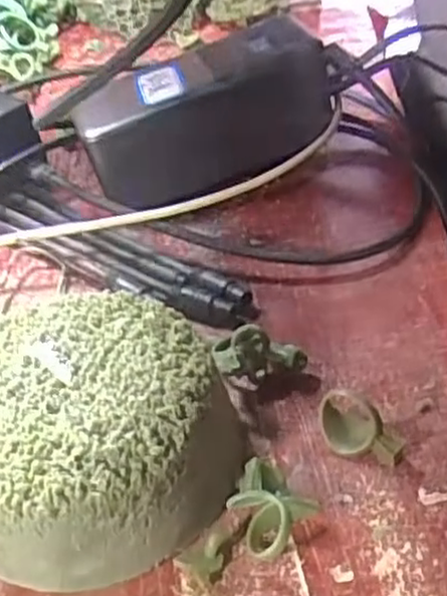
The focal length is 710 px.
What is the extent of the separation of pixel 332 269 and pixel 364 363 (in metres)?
0.064

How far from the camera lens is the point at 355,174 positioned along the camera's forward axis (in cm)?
41.7

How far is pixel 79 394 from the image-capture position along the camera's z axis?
0.236 metres

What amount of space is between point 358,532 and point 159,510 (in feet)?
0.225

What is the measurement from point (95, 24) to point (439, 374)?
1.461 ft

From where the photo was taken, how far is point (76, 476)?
0.692 ft

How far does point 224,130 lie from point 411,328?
0.501 feet

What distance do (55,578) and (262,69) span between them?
0.280 m

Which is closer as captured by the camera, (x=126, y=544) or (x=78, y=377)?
(x=126, y=544)

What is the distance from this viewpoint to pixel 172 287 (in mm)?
340

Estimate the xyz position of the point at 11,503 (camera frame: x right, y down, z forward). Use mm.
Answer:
(-65, 63, 210)

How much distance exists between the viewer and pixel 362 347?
30.3 cm

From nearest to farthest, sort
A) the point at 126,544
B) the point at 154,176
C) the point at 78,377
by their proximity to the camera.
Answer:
the point at 126,544 → the point at 78,377 → the point at 154,176

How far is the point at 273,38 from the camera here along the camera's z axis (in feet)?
1.323

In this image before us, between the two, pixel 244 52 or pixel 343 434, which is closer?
pixel 343 434

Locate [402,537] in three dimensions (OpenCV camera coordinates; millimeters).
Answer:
(61, 80, 225)

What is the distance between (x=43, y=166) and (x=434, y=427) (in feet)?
0.834

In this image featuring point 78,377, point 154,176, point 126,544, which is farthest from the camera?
point 154,176

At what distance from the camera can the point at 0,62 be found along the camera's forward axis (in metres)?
0.553

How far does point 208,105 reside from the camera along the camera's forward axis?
0.385m

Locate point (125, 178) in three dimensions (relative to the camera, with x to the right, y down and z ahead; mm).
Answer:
(-51, -58, 398)

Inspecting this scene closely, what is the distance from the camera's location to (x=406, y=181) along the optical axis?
0.410 metres
